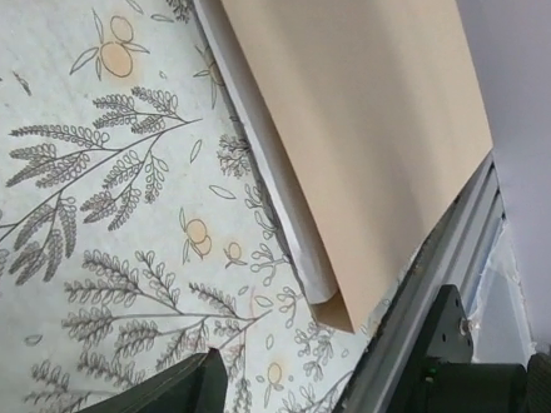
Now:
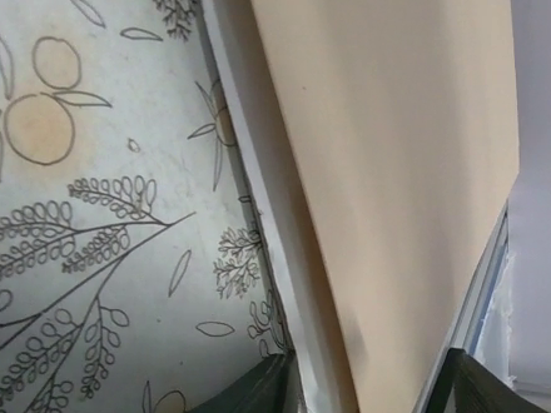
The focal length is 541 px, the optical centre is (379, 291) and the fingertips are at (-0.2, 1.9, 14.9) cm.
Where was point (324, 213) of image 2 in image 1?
[286, 131]
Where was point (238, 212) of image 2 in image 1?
[230, 125]
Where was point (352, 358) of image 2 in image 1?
[323, 234]
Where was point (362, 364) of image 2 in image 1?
[331, 240]
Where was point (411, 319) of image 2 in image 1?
[373, 217]
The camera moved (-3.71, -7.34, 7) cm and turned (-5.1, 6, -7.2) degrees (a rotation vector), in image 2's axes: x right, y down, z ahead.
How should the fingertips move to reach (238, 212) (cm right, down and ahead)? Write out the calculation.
In image 1: (230, 125)
Lens distortion: small
With the camera's turn undone = (230, 125) rotated by (5.1, -6, 7.2) degrees = (188, 41)
Disparity in y = 41 - 212 = -171 px
Pixels from centre = 41 - 291 = -250 px
Depth = (focal length · move down - pixels from centre · move ahead) / disparity = (541 · (-7.34) - (-250) · 7) / (-171) = (-3970.94 - (-1750)) / (-171) = -2220.94 / (-171) = 13.0 cm
Right of the camera = (x - centre x) · depth / focal length = (238 - 379) · 13.0 / 541 = -3.4 cm
Down from the camera = (y - centre y) · depth / focal length = (212 - 291) · 13.0 / 541 = -1.9 cm
Offset = (right, down, depth) - fingertips = (-3.4, -1.9, 13.0) - (-0.2, 1.9, 14.9) = (-3.2, -3.8, -1.9) cm
Between the fingers? no
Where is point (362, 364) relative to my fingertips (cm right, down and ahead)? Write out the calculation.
In image 1: (331, 240)
Lens distortion: small
With the camera's turn undone = (331, 240) rotated by (5.1, -6, 7.2) degrees = (282, 180)
Disparity in y = 180 - 364 = -184 px
Pixels from centre = 180 - 291 = -111 px
Depth = (focal length · move down - pixels from centre · move ahead) / disparity = (541 · (-7.34) - (-111) · 7) / (-184) = (-3970.94 - (-777)) / (-184) = -3193.94 / (-184) = 17.4 cm
Right of the camera = (x - centre x) · depth / focal length = (362 - 379) · 17.4 / 541 = -0.5 cm
Down from the camera = (y - centre y) · depth / focal length = (364 - 291) · 17.4 / 541 = 2.3 cm
Offset = (right, down, depth) - fingertips = (-0.5, 2.3, 17.4) - (-0.2, 1.9, 14.9) = (-0.3, 0.4, 2.5) cm
Between the fingers? no
